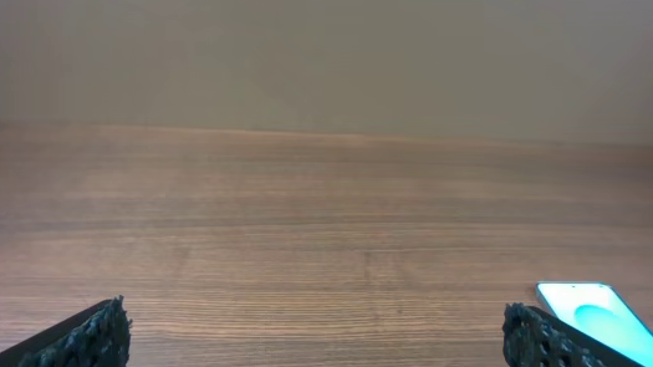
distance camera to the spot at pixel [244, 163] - 52.9 cm
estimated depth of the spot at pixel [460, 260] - 39.1 cm
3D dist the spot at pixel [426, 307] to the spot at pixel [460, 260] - 7.9 cm
